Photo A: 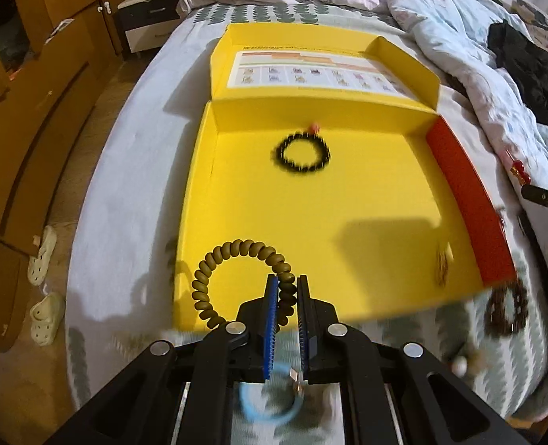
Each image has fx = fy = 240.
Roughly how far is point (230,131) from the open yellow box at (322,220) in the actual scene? 17.4 cm
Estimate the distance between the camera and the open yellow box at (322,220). 25.0 cm
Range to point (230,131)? 31.1 cm
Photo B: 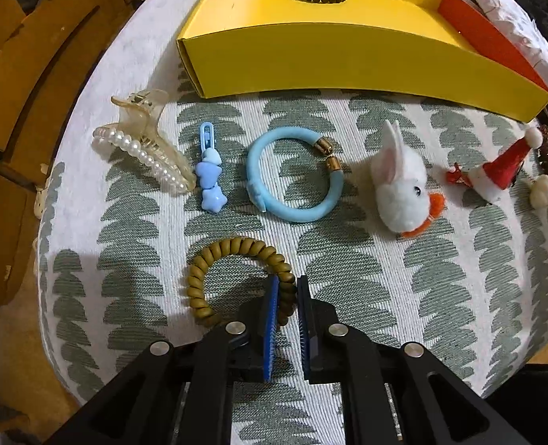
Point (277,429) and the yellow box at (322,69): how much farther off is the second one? 3.1 cm
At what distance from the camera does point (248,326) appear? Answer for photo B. 8.0 cm
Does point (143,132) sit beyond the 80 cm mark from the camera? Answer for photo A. no
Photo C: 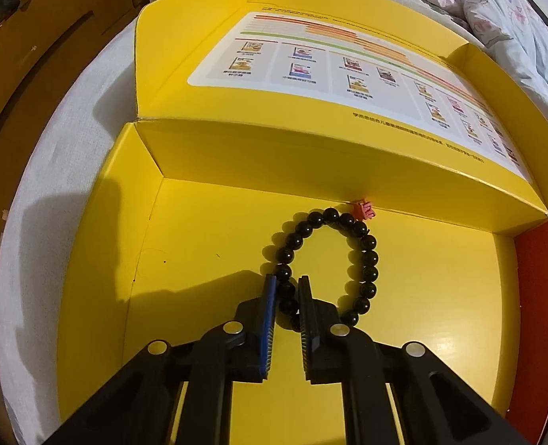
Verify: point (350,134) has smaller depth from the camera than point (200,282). yes
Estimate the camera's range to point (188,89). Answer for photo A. 33.6 cm
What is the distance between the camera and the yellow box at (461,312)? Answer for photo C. 12.8 cm
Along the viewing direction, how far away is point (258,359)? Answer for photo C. 6.7 cm
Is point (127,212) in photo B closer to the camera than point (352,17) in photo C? yes
